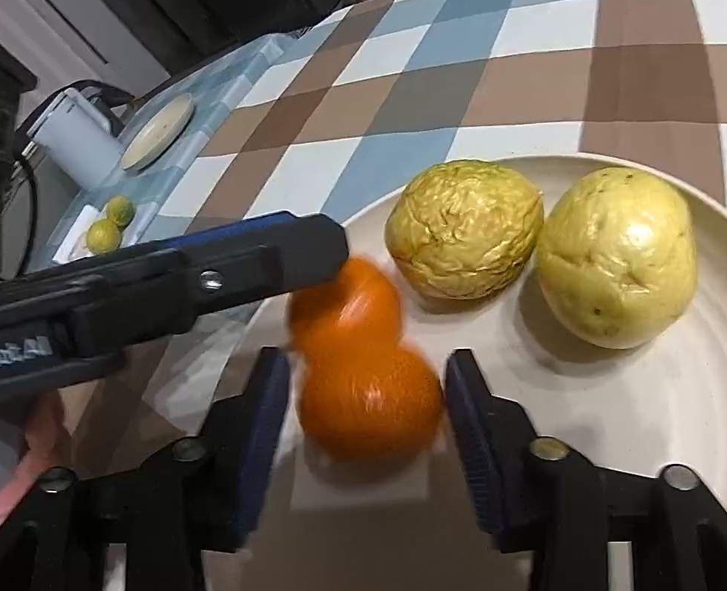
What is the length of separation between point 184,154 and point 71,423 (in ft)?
1.72

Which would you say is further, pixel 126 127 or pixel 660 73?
pixel 126 127

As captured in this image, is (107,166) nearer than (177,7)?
Yes

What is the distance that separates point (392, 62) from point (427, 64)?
0.04 m

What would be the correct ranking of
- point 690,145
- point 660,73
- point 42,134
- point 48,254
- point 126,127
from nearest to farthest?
point 690,145 < point 660,73 < point 42,134 < point 48,254 < point 126,127

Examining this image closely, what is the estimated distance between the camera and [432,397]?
0.369ft

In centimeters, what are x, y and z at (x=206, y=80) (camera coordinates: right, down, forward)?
(-34.9, -46.6, 88.7)

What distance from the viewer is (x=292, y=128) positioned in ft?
1.06

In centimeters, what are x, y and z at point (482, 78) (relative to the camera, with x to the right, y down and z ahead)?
(7.0, -12.6, 24.0)

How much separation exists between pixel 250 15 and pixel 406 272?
2204mm

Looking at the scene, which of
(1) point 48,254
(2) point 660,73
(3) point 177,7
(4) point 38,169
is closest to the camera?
(2) point 660,73

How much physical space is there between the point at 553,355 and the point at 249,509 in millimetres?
107

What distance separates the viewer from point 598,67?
7.72 inches

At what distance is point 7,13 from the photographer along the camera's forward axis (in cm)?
202.7

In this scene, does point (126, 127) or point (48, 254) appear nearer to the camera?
point (48, 254)

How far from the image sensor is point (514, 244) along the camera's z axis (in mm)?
135

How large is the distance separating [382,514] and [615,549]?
0.08m

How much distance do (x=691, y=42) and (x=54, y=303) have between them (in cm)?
28.5

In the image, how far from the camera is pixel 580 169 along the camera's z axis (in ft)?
0.47

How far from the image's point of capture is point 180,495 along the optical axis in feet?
0.22

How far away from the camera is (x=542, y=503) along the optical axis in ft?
0.22

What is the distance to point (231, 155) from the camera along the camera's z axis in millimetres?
358

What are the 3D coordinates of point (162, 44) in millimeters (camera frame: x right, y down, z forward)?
(-1245, -1505, 2302)
